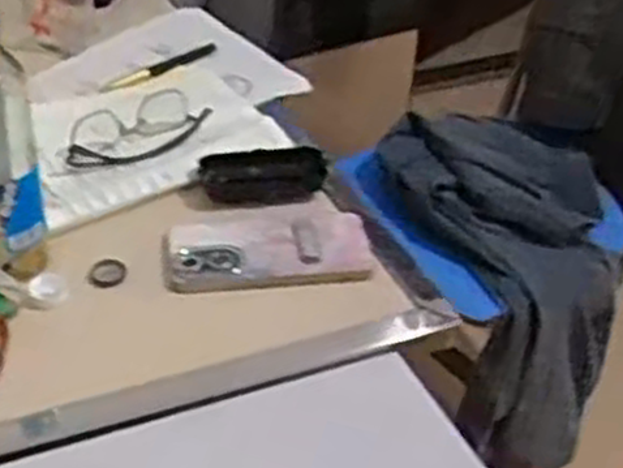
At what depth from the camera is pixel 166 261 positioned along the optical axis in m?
0.818

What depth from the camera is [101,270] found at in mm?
809

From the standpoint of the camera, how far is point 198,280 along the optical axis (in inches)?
31.95

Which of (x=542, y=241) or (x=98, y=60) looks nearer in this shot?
(x=98, y=60)

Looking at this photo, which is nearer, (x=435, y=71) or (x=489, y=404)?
(x=489, y=404)

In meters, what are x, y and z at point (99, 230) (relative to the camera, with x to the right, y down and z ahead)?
(-0.178, -0.004, 0.850)

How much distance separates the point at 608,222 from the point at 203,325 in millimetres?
787

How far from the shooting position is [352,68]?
6.171 ft

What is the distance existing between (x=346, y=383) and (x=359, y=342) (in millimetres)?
37

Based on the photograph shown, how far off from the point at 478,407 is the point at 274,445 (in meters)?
0.780

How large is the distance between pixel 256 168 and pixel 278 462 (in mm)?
294

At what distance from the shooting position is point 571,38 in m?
1.656

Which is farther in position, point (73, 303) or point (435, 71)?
point (435, 71)

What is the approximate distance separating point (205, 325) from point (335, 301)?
0.106 metres

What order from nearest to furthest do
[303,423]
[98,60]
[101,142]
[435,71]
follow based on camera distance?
[303,423]
[101,142]
[98,60]
[435,71]

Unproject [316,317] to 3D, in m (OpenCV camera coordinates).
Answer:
(0.003, 0.067, 0.823)

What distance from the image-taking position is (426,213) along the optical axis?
1.385 metres

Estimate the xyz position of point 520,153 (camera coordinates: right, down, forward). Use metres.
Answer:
(0.286, -0.109, 1.475)

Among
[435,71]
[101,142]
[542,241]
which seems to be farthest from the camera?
[435,71]

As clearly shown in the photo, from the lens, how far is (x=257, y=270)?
0.822 m

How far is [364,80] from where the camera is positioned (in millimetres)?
1933

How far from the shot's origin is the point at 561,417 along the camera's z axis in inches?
58.37

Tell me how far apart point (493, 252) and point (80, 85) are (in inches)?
23.70
